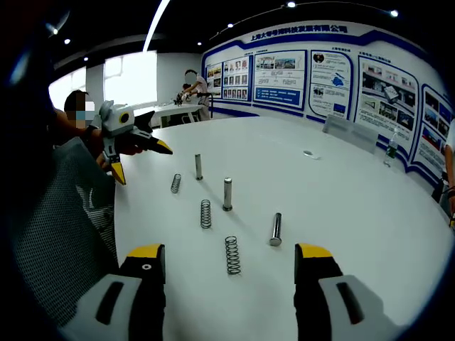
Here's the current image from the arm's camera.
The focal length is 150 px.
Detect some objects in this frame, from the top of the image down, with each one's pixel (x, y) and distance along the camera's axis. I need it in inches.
1. information poster board: [214, 72]; 135.7 in
2. information poster board: [236, 75]; 112.7 in
3. information poster board: [279, 76]; 81.2 in
4. information poster board: [330, 83]; 56.5 in
5. silver metal pin: [199, 177]; 12.8 in
6. metal spring: [177, 178]; 12.8 in
7. silver metal pin: [227, 206]; 9.6 in
8. metal spring: [205, 216]; 9.2 in
9. silver metal pin: [275, 241]; 7.2 in
10. metal spring: [233, 265]; 6.4 in

